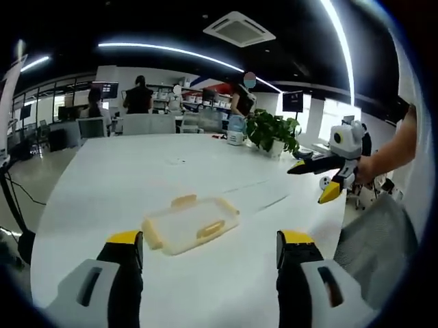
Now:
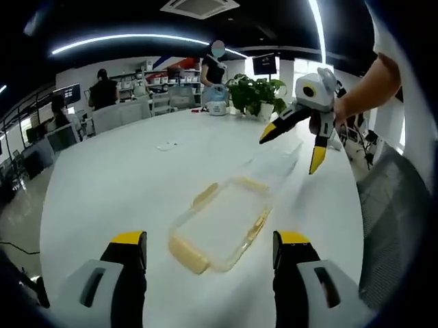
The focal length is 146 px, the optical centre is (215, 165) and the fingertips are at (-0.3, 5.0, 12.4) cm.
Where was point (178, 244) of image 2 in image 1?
[147, 225]
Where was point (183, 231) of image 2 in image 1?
[155, 221]
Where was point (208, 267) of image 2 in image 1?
[161, 247]
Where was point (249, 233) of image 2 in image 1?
[198, 234]
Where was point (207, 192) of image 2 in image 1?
[185, 199]
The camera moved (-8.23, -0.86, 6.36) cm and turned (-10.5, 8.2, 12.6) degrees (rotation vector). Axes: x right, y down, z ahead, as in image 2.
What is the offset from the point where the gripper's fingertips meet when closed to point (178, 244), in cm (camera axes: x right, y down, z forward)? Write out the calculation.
In image 1: (147, 225)
Lens distortion: too large to triangulate
Depth ≈ 16.4 cm
Right of the camera ≈ -4.8 cm
Down from the camera ≈ 10.3 cm
From the fingertips = (right, down, depth) - fingertips = (-4.8, 10.3, 16.4) - (-0.3, 5.0, 12.4) = (-4.5, 5.3, 4.0) cm
If I closed now, would that point be between the fingertips? no
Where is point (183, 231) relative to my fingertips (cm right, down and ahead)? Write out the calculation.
In image 1: (155, 221)
Lens distortion: too large to triangulate
Depth ≈ 19.6 cm
Right of the camera ≈ -4.7 cm
Down from the camera ≈ 9.9 cm
From the fingertips = (right, down, depth) - fingertips = (-4.7, 9.9, 19.6) - (-0.3, 5.0, 12.4) = (-4.4, 4.9, 7.2) cm
If I closed now, would that point be between the fingertips? no
